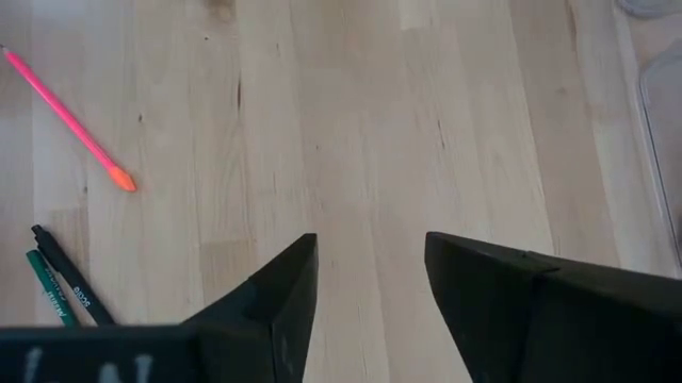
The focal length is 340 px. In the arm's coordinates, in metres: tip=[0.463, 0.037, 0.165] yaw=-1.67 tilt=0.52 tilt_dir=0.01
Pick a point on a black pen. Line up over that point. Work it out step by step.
Black pen: pixel (48, 246)
Spot straight below the gripper: (368, 244)
Offset right in the picture ≈ -0.265 m
Offset up in the picture ≈ -0.003 m
Picture right, in the arm's axes = (cos(yaw), sin(yaw)) = (cos(-1.67), sin(-1.67)) = (-0.099, -0.995)
Picture up, in the arm's axes = (-sin(yaw), cos(yaw)) = (0.995, -0.099)
Move = offset right * picture right + offset up * picture up = -0.265 * (-0.099, -0.995) + (-0.003) * (0.995, -0.099) = (0.023, 0.264) m
New position = tip + move = (0.463, 0.037) + (0.023, 0.264) = (0.486, 0.301) m
Distance to move = sqrt(0.023^2 + 0.264^2) = 0.265 m
Lined up before moving (within 0.02 m)? 0.265 >= 0.02, so no
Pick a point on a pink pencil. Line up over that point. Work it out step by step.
Pink pencil: pixel (119, 176)
Spot straight below the gripper: (368, 244)
Offset right in the picture ≈ -0.207 m
Offset up in the picture ≈ 0.056 m
Picture right, in the arm's axes = (cos(yaw), sin(yaw)) = (cos(-1.67), sin(-1.67)) = (-0.099, -0.995)
Picture up, in the arm's axes = (-sin(yaw), cos(yaw)) = (0.995, -0.099)
Move = offset right * picture right + offset up * picture up = -0.207 * (-0.099, -0.995) + 0.056 * (0.995, -0.099) = (0.076, 0.200) m
New position = tip + move = (0.463, 0.037) + (0.076, 0.200) = (0.539, 0.237) m
Distance to move = sqrt(0.076^2 + 0.200^2) = 0.214 m
Lined up before moving (within 0.02 m)? 0.214 >= 0.02, so no
